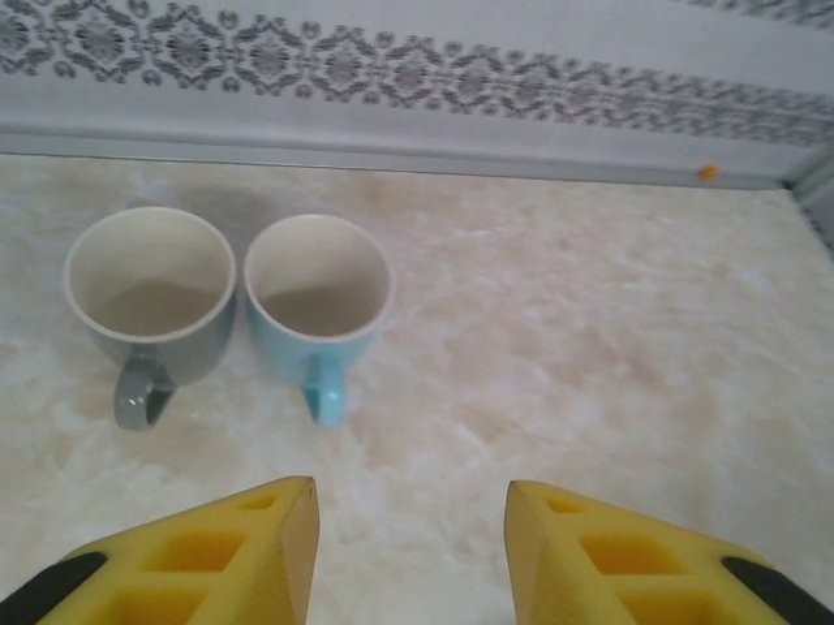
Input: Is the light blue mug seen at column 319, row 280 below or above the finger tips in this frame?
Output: The light blue mug seen at column 319, row 280 appears above the finger tips in the frame.
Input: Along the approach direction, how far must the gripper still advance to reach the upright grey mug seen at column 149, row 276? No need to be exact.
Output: 8 in.
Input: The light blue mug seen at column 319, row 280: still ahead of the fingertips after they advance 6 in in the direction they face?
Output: yes
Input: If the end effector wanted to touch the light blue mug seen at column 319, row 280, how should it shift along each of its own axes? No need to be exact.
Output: In the gripper's frame, the offset from the fingertips to the light blue mug seen at column 319, row 280 is 2 in left, 2 in down and 9 in forward.
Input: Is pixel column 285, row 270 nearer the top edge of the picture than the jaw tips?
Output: Yes.
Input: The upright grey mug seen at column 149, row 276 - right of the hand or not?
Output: no
